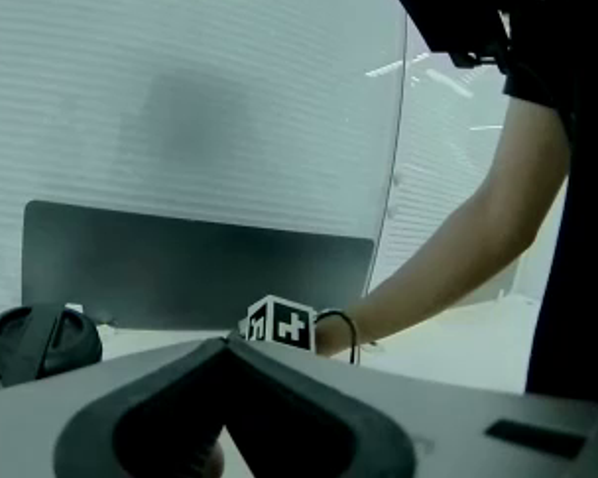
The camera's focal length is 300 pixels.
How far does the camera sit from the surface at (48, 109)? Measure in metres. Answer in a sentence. From the viewpoint of this photo, the surface at (48, 109) is 0.384 m away.
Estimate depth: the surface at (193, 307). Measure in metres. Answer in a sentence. Along the camera's viewing axis, the surface at (193, 307) is 0.605 m out.
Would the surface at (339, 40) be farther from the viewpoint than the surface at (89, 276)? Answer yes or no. Yes.
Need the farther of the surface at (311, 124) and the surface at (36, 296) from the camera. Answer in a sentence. Of the surface at (311, 124) and the surface at (36, 296), the more remote from the camera is the surface at (311, 124).
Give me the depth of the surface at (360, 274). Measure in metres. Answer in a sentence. The surface at (360, 274) sits 0.828 m from the camera.
